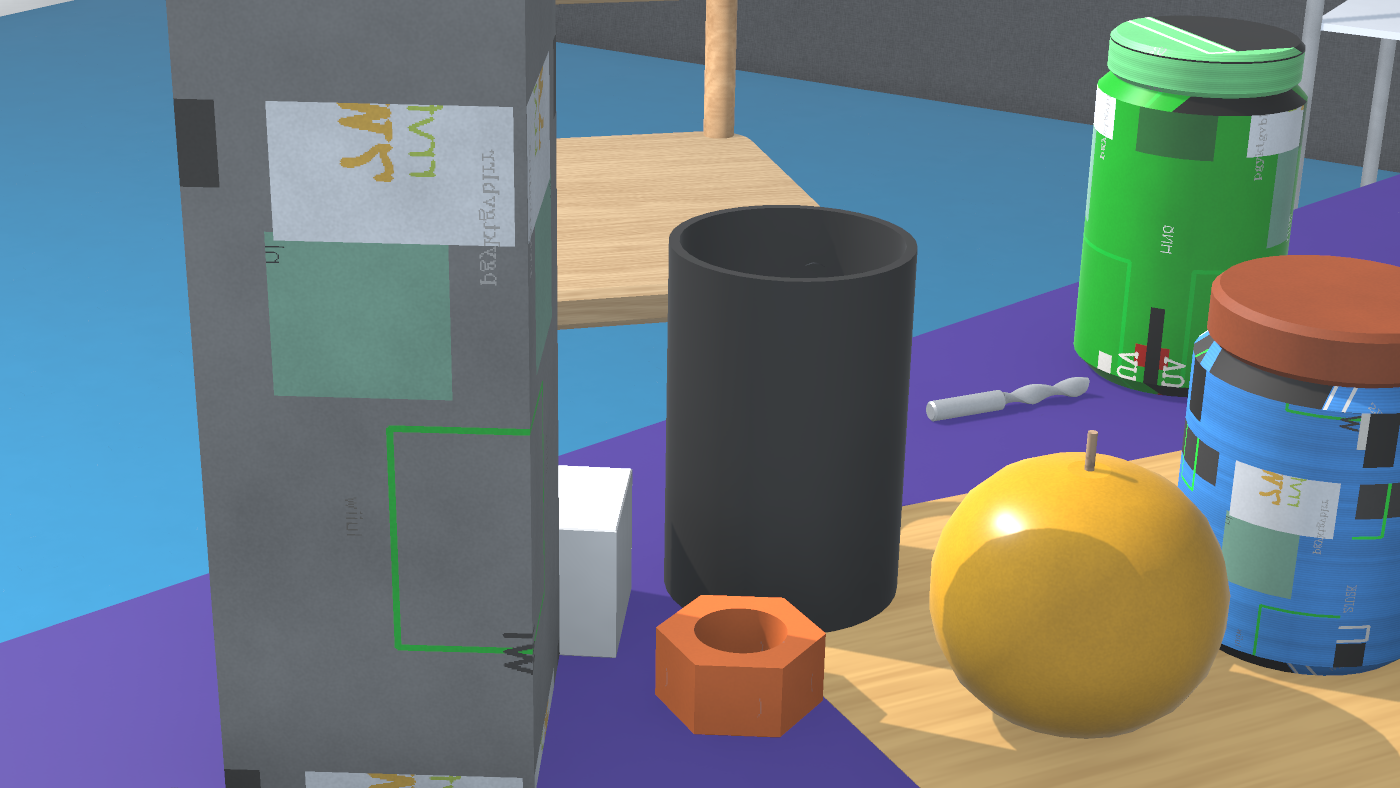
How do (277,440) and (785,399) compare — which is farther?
(785,399)

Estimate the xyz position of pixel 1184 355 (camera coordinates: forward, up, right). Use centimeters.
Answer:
(75.3, 1.4, 17.2)

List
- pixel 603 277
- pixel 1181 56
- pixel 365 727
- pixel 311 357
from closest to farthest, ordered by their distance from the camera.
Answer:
pixel 311 357, pixel 365 727, pixel 1181 56, pixel 603 277

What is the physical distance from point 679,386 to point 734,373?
0.023m

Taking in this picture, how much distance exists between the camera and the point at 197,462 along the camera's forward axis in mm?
2354

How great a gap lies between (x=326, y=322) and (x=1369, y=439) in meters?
0.268

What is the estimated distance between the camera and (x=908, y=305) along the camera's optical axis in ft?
1.895

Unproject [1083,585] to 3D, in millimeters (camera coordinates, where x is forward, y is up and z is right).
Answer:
(507, -46, 92)

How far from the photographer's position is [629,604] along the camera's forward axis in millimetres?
608

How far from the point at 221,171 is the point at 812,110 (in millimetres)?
3447

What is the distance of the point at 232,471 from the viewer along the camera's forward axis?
48.2cm

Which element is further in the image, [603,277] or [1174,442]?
[603,277]

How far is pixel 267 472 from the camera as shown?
1.580ft

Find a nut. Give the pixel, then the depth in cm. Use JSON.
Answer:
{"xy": [739, 680], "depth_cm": 53.6}

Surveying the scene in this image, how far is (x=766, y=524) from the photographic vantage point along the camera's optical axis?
58.0cm

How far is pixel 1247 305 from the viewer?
1.827ft

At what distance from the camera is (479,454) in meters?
0.479

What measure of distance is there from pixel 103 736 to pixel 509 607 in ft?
0.398
